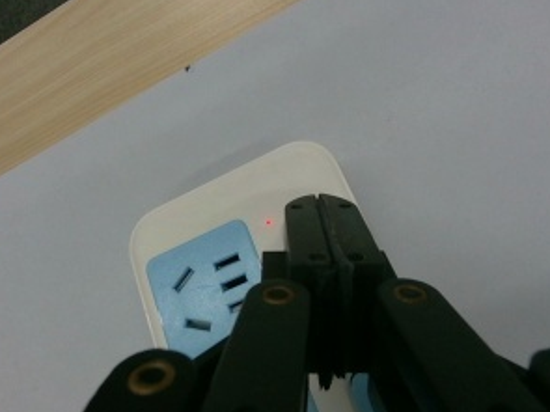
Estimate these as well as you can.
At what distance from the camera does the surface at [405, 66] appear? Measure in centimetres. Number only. 14.8
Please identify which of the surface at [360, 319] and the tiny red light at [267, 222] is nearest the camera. surface at [360, 319]
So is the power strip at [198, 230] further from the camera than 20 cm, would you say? nope
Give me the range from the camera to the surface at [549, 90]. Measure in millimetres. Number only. 133
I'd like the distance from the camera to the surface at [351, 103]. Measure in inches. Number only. 5.9
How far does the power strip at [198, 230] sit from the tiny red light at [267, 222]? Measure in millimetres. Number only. 22
